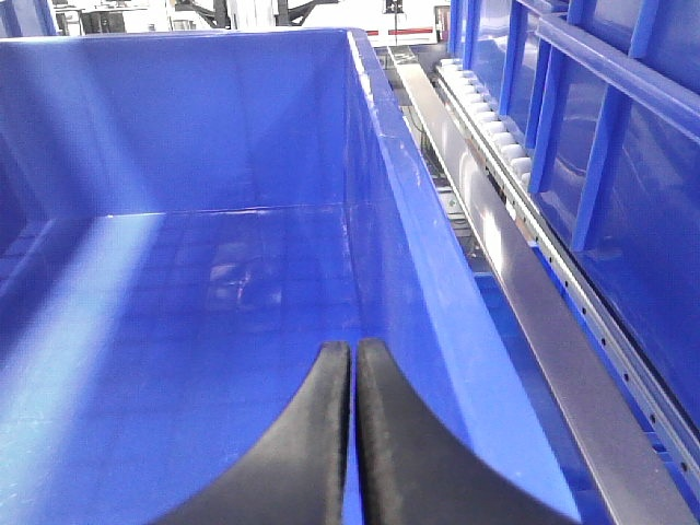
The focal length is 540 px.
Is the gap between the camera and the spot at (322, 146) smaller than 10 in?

no

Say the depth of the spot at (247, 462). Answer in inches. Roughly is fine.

Its depth is about 3 in.

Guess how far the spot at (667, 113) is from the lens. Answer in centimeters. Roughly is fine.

About 32 cm.

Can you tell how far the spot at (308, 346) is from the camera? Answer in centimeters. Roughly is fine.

Roughly 39 cm.

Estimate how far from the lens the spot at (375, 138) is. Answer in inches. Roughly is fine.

Around 12 in.

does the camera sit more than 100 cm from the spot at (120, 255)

no

